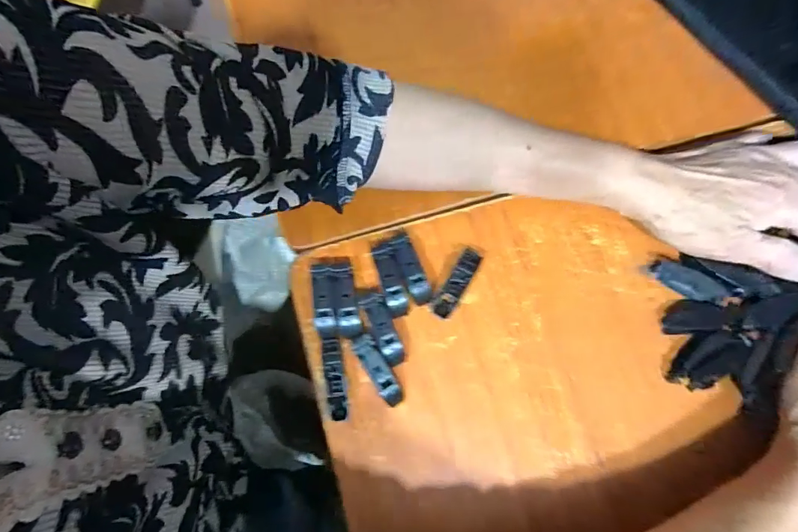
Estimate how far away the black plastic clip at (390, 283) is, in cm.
32.6
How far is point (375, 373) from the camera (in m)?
0.302
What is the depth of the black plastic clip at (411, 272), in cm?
32.7
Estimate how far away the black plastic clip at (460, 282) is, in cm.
32.5
